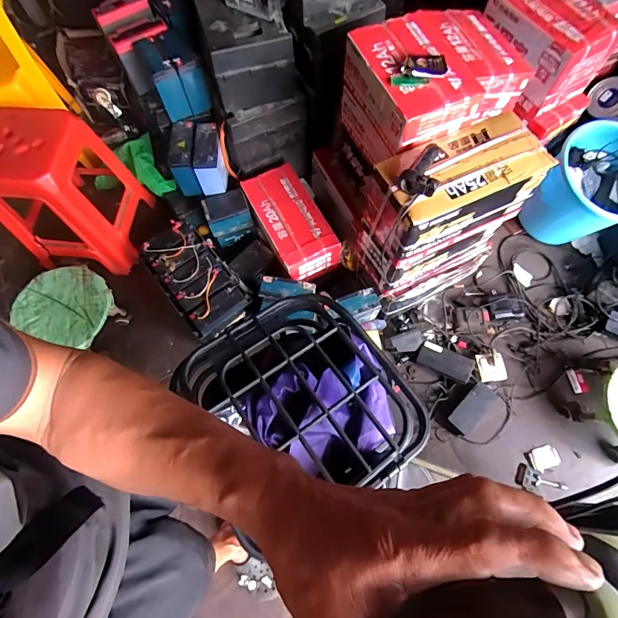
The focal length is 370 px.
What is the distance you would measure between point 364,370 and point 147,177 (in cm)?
118.8

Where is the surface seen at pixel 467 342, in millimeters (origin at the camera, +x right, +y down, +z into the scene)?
(539, 112, 1280)

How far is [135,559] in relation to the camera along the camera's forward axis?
1.580 feet

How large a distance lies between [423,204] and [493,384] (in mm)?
725

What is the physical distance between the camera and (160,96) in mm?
1161

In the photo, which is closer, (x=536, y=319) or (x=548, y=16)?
(x=548, y=16)

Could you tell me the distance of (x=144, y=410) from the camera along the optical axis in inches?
10.49

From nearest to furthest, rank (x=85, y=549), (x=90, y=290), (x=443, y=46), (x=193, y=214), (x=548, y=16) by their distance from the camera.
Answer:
(x=85, y=549) < (x=443, y=46) < (x=548, y=16) < (x=90, y=290) < (x=193, y=214)

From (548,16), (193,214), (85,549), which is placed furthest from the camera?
(193,214)

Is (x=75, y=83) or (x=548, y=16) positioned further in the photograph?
(x=75, y=83)

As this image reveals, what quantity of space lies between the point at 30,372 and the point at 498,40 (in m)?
1.33

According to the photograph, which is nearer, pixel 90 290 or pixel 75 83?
pixel 90 290

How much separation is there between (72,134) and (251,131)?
0.51 metres

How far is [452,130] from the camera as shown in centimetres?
89.0

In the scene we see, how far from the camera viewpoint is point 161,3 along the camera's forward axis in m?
1.15

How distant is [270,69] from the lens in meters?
1.07

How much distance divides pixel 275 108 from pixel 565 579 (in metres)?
1.30

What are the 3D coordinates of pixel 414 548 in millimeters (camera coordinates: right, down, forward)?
(48, 107, 171)

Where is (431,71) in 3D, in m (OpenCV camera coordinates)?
(0.267, -0.519, 0.809)

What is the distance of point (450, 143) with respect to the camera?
0.88m

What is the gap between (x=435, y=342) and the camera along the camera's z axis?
1.30 metres

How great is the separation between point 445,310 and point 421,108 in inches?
28.17

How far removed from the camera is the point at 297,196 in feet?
4.30
